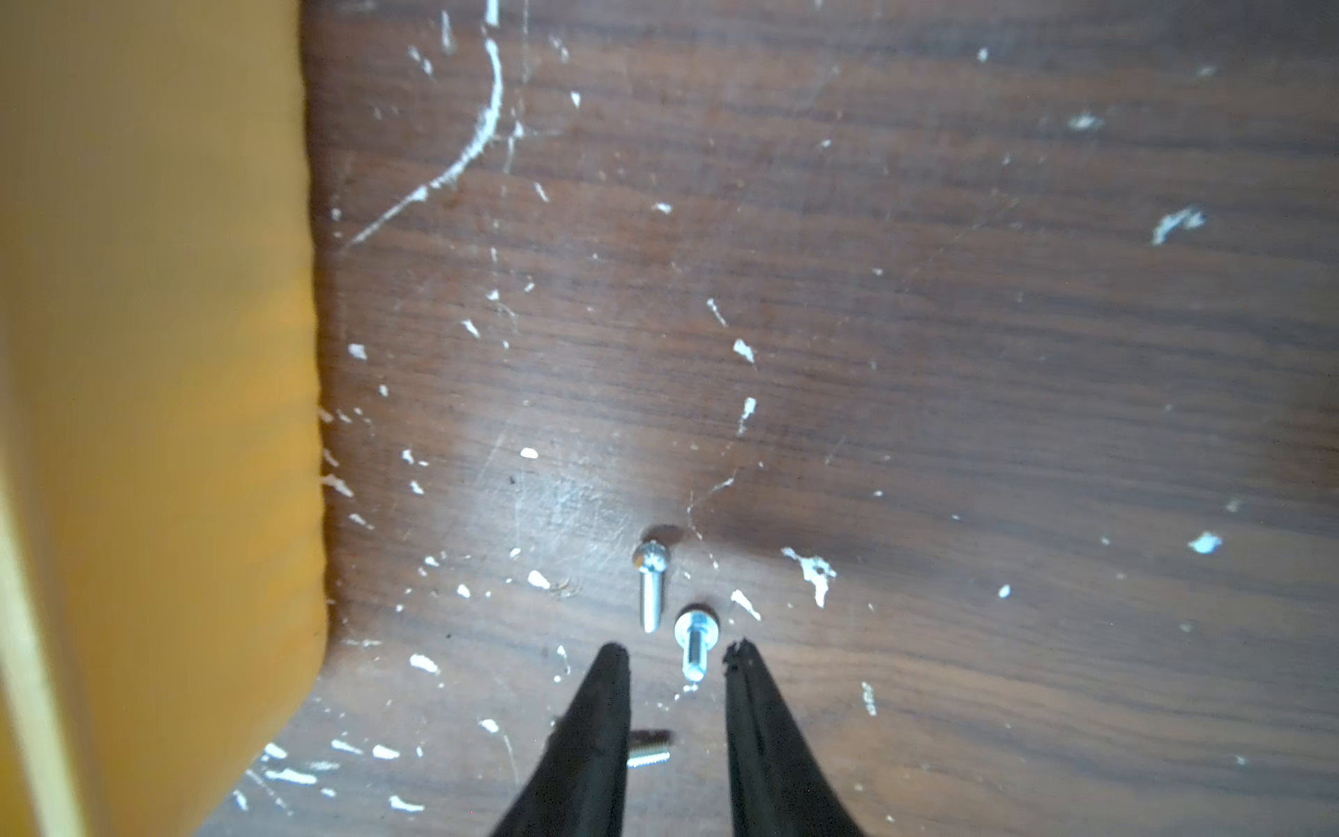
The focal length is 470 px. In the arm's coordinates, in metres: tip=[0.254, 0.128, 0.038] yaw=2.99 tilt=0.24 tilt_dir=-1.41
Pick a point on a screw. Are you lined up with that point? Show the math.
Screw: pixel (694, 629)
Where the gripper would land: (680, 581)
Gap right in the picture ≈ 0.004 m
Gap up in the picture ≈ -0.012 m
Picture right, in the arm's axes = (cos(yaw), sin(yaw)) = (cos(2.99), sin(2.99)) = (-0.989, 0.151)
Picture up, in the arm's axes = (-sin(yaw), cos(yaw)) = (-0.151, -0.989)
Move = gap right × picture right + gap up × picture up = 0.004 × (-0.989, 0.151) + (-0.012) × (-0.151, -0.989) = (-0.002, 0.012) m
New position = tip + move = (0.254, 0.128) + (-0.002, 0.012) = (0.252, 0.140) m
Distance to move = √((-0.002)² + 0.012²) = 0.012 m
Lined up (within 0.02 m)? 0.012 < 0.02, so yes
